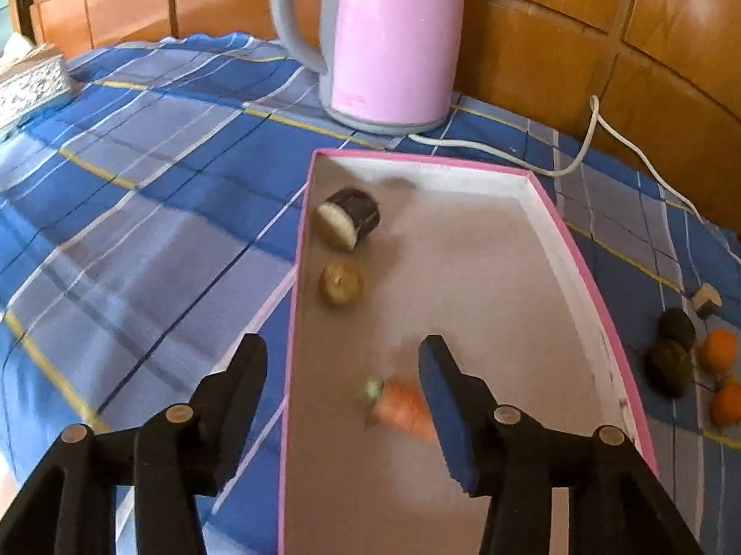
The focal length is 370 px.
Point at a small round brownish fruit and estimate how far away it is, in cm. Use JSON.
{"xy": [343, 282], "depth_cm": 20.3}
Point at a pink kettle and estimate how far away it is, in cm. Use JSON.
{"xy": [387, 19], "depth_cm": 28.4}
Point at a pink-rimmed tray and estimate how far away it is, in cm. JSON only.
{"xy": [589, 291], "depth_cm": 20.5}
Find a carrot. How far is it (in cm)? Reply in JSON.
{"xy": [402, 408], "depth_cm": 15.8}
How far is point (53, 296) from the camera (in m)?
0.20
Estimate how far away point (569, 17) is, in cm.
34.8
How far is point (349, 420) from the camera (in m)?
0.17
